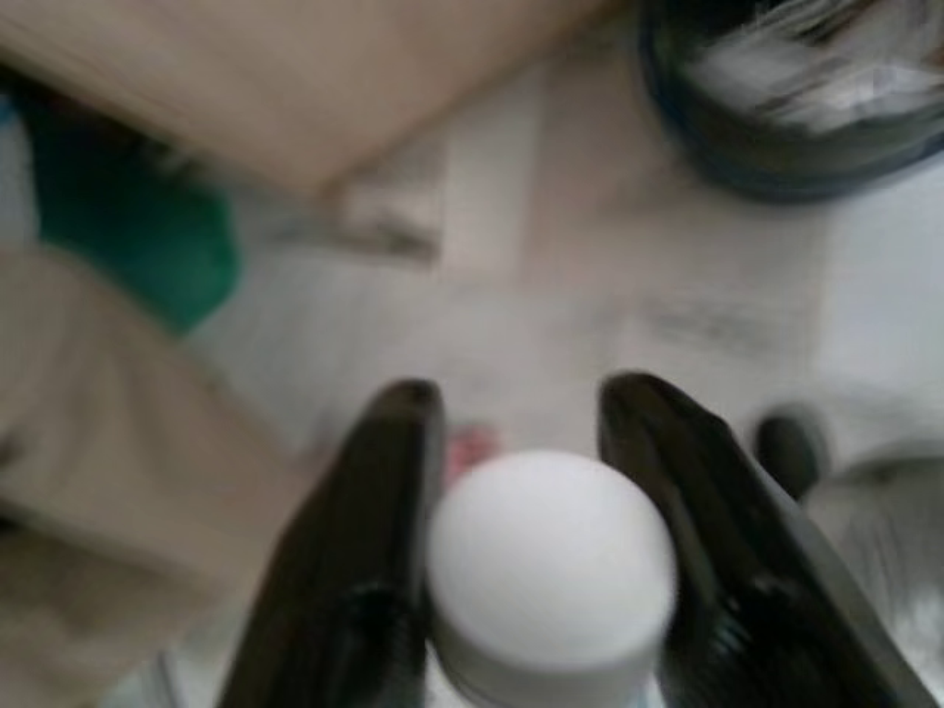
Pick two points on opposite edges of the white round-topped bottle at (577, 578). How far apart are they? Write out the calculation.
Actual size: about 2.6 cm
Endpoints: (428, 578), (676, 578)
Apparent size = 676 - 428 = 248 px
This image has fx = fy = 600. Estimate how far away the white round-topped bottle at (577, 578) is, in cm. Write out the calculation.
Depth = focal length * actual size / apparent size = 600 * 2.6 / 248 = 6.3 cm
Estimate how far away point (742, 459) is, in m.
0.07
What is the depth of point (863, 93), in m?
0.38
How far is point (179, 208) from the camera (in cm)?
82.8
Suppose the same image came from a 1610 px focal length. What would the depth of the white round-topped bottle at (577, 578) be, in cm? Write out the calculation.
Depth = focal length * actual size / apparent size = 1610 * 2.6 / 248 = 16.9 cm
